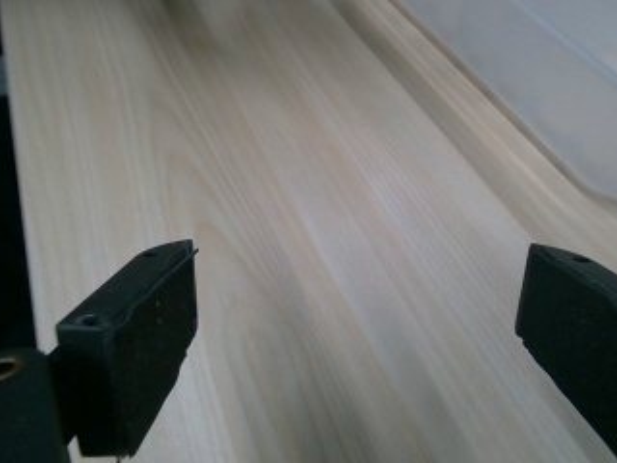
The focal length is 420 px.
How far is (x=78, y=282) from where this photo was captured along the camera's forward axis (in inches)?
6.44

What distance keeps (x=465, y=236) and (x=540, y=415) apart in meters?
0.065

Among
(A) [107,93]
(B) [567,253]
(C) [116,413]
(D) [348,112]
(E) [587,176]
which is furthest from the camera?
(A) [107,93]

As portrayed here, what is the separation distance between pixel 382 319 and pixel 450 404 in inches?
1.34

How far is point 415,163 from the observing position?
0.180 metres

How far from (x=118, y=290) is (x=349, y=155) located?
0.430 ft

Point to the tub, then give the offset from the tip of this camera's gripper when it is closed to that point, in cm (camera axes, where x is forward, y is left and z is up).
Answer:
(583, 87), offset (2.6, -8.2, 5.5)

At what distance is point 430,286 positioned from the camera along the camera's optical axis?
5.96 inches

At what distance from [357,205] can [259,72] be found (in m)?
0.098

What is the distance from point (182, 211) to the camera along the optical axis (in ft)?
0.581

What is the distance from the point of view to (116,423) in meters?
0.065

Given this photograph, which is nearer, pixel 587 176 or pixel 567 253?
pixel 567 253

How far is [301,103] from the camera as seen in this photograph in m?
0.204

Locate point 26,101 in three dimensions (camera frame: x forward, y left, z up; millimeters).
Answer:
(223, 149, 69)

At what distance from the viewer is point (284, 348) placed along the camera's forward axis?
5.67 inches

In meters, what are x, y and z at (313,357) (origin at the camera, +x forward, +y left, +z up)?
(0.142, -0.002, -0.043)

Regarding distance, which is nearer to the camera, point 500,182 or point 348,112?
point 500,182

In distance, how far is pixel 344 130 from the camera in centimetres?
19.3
